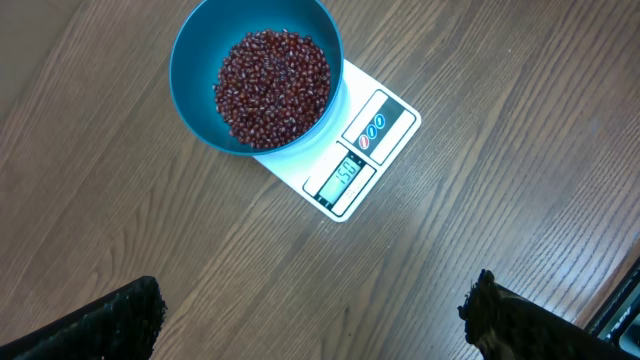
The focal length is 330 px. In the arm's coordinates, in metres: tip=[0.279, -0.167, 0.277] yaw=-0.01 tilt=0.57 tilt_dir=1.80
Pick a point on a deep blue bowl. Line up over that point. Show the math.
Deep blue bowl: at (216, 26)
Where the gripper would land: (358, 232)
Gap right in the image ≈ -0.142 m
Gap up in the image ≈ 0.215 m
Image right, in the arm's axes = (cos(yaw), sin(yaw)) = (cos(-0.01), sin(-0.01)) = (1.000, -0.010)
Image up, in the arm's axes = (-sin(yaw), cos(yaw)) = (0.010, 1.000)
Move = gap right × image right + gap up × image up = -0.142 × (1.000, -0.010) + 0.215 × (0.010, 1.000) = (-0.140, 0.216) m
New position = tip + move = (0.279, -0.167) + (-0.140, 0.216) = (0.139, 0.049) m
Distance to move = √((-0.140)² + 0.216²) = 0.257 m
Already lined up (within 0.02 m)? 0.257 ≥ 0.02, so no
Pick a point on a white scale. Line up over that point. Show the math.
White scale: at (332, 166)
Where the gripper would land: (358, 232)
Gap right in the image ≈ -0.029 m
Gap up in the image ≈ 0.075 m
Image right, in the arm's axes = (cos(yaw), sin(yaw)) = (cos(-0.01), sin(-0.01)) = (1.000, -0.010)
Image up, in the arm's axes = (-sin(yaw), cos(yaw)) = (0.010, 1.000)
Move = gap right × image right + gap up × image up = -0.029 × (1.000, -0.010) + 0.075 × (0.010, 1.000) = (-0.028, 0.075) m
New position = tip + move = (0.279, -0.167) + (-0.028, 0.075) = (0.251, -0.092) m
Distance to move = √((-0.028)² + 0.075²) = 0.080 m
Already lined up (within 0.02 m)? 0.080 ≥ 0.02, so no
